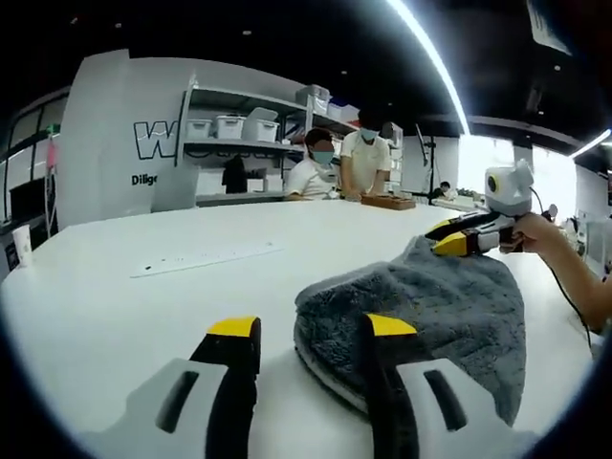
How far does the camera sit from pixel (235, 185), in m? Answer in JSON.
Answer: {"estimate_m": 2.27}
How far into the scene is pixel (230, 147), counting from the camera, in m? Answer in JSON.
Answer: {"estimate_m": 2.12}
What's the spatial distance between pixel (180, 264) and pixel (232, 158), in m? Answer in JSON.
Answer: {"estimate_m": 2.36}
